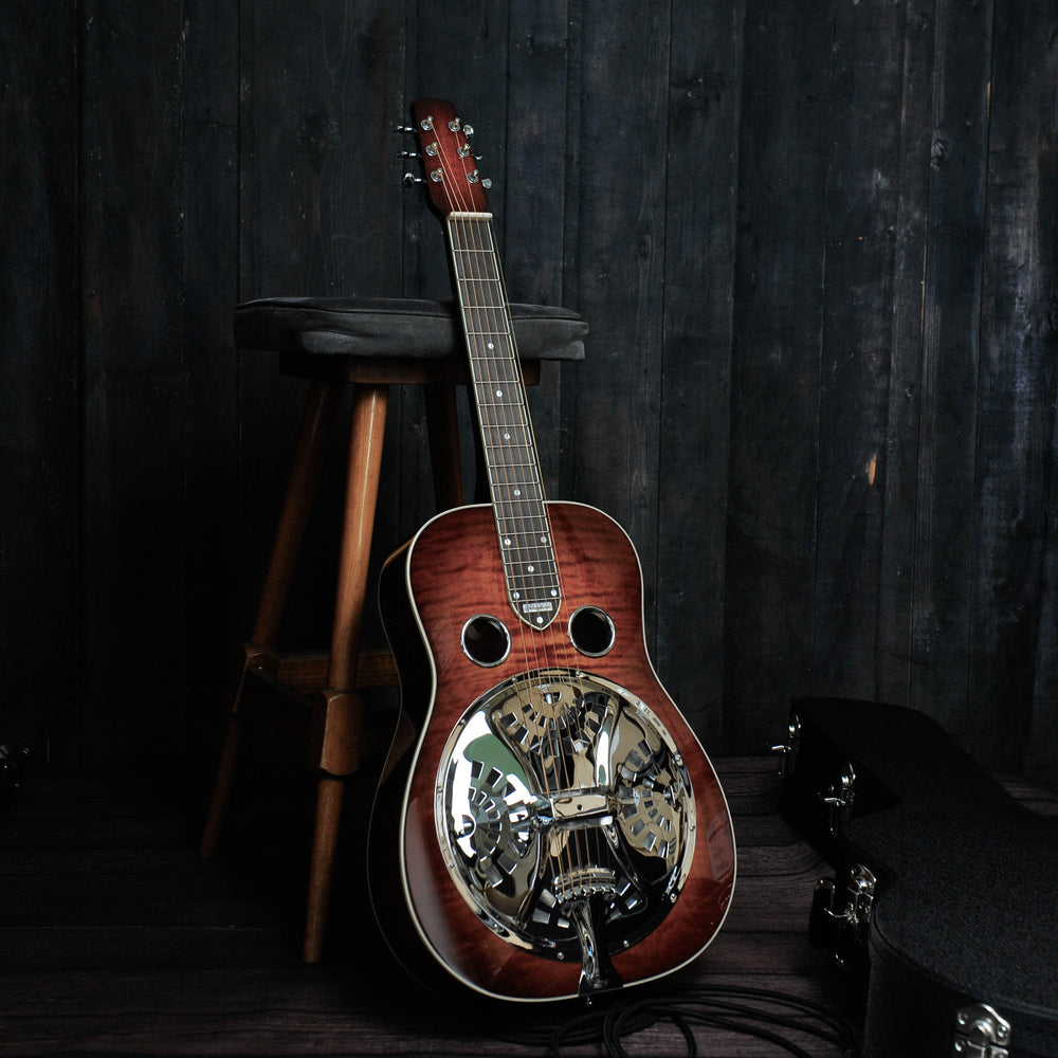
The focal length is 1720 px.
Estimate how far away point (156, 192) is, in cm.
228.9
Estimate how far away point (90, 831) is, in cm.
214.0
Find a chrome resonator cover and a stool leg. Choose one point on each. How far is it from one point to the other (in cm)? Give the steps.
Chrome resonator cover: pixel (564, 815), depth: about 168.1 cm
Stool leg: pixel (344, 656), depth: about 184.2 cm
Difference across the image: about 27.4 cm
Depth difference = 184.2 - 168.1 = 16.1 cm
Straight-line distance = sqrt(difference across the image^2 + depth difference^2) = sqrt(27.4^2 + 16.1^2) = 31.8 cm
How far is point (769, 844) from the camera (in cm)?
214.4
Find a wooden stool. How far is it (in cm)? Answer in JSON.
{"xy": [368, 367], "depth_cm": 184.7}
